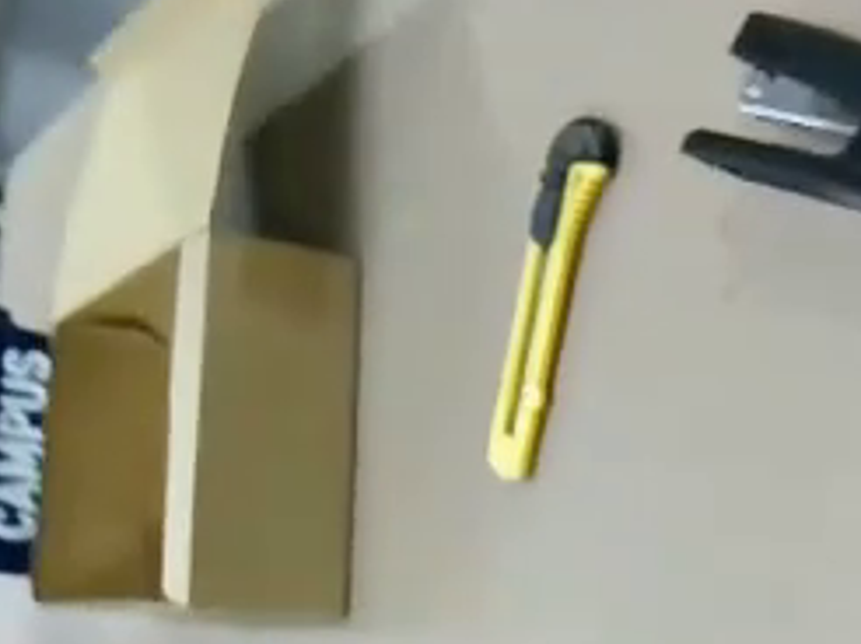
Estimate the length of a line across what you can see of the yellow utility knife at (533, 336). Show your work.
Real size ≈ 14.4 cm
Edges: (497, 469), (592, 121)
Apparent size = √((592 - 497)² + (469 - 121)²) = 361 px
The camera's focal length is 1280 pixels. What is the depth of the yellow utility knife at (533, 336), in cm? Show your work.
Distance from the camera = focal length × real size / apparent size = 1280 × 14.4 / 361 = 51.1 cm
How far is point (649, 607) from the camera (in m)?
0.432
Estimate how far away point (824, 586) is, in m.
0.364
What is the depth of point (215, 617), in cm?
73.5
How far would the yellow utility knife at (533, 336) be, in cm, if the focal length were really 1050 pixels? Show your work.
Distance from the camera = focal length × real size / apparent size = 1050 × 14.4 / 361 = 41.9 cm
